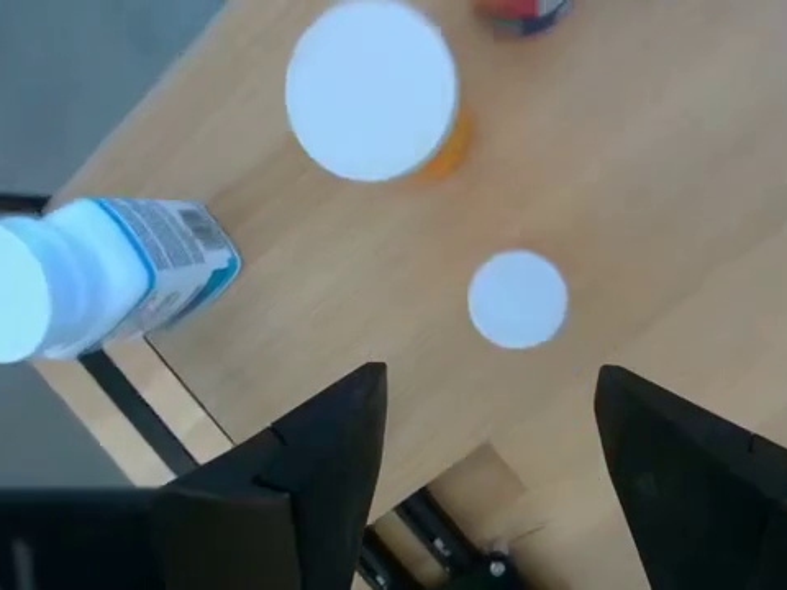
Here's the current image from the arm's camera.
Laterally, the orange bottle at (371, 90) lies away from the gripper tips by 0.028 meters left.
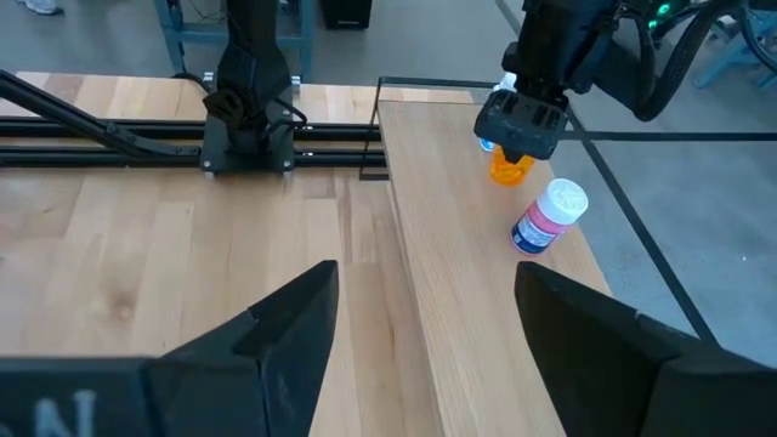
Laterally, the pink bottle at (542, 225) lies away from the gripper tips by 0.130 meters right.
